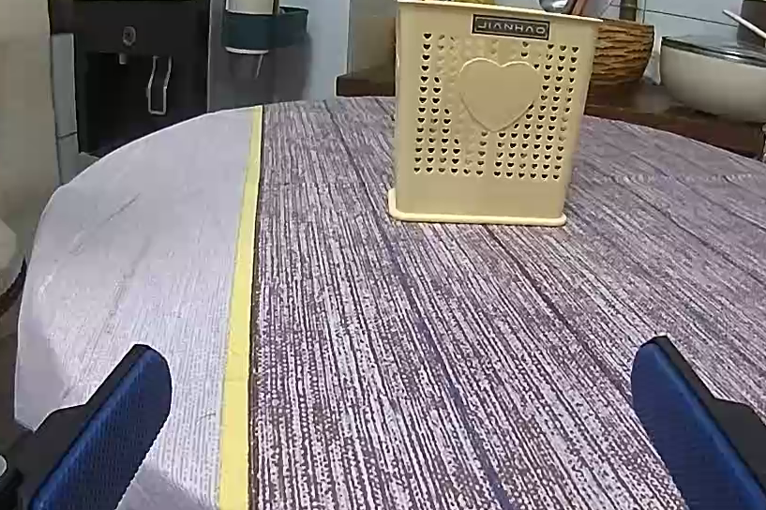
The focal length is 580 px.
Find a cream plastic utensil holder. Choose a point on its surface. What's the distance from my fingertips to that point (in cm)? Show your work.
Where the fingertips would meet: at (400, 332), depth ≈ 13.1 cm
Cream plastic utensil holder: at (490, 83), depth ≈ 38.1 cm
Forward = object depth − fingertip depth = 38.1 − 13.1 = 25.0 cm
Right of the fingertips ≈ 6.0 cm
Down from the fingertips ≈ -10.1 cm
Distance = √(forward² + right² + down²) = √(25.0² + 6.0² + (-10.1)²) = 27.6 cm
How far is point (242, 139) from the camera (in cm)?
58.8
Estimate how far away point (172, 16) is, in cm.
88.3
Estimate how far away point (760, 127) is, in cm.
87.5
